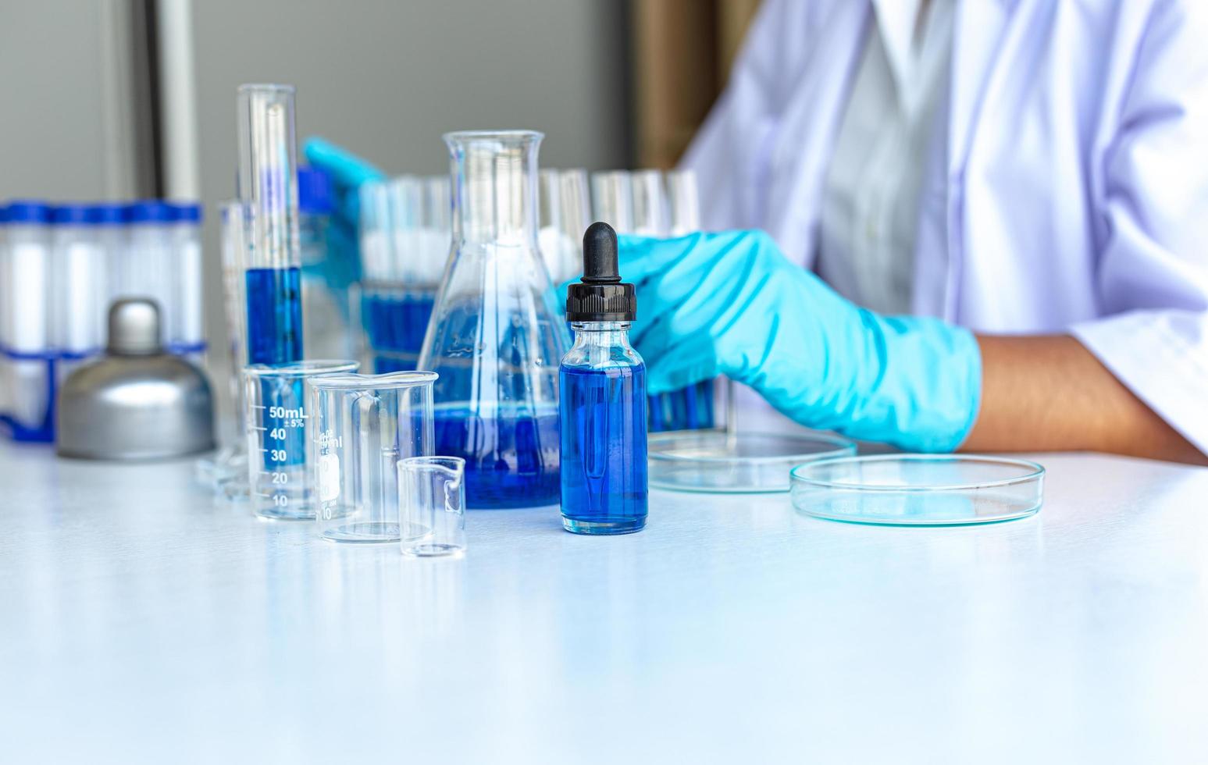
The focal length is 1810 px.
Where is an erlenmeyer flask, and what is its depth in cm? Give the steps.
Location: (499, 326)
Opposite edges: (488, 134), (503, 504)
Span in pixels = √((503 - 488)² + (504 - 134)²) = 370 px
True span ≈ 13.7 cm
Depth = focal length × true span / span in pixels = 1810 × 13.7 / 370 = 67.0 cm
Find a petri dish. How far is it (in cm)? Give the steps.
Location: (918, 489)
Opposite edges: (790, 491), (1042, 489)
Span in pixels = √((1042 - 790)² + (491 - 489)²) = 252 px
True span ≈ 9.2 cm
Depth = focal length × true span / span in pixels = 1810 × 9.2 / 252 = 66.1 cm
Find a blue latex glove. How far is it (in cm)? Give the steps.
Location: (799, 342)
Opposite edges: (622, 272), (975, 410)
Span in pixels = √((975 - 622)² + (410 - 272)²) = 379 px
True span ≈ 15.6 cm
Depth = focal length × true span / span in pixels = 1810 × 15.6 / 379 = 74.5 cm
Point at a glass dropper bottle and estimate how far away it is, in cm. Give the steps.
Location: (602, 399)
Opposite edges: (600, 222), (604, 531)
Span in pixels = √((604 - 600)² + (531 - 222)²) = 309 px
True span ≈ 10.6 cm
Depth = focal length × true span / span in pixels = 1810 × 10.6 / 309 = 62.1 cm
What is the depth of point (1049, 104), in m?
0.940
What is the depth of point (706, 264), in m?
0.736
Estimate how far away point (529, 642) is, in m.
0.534
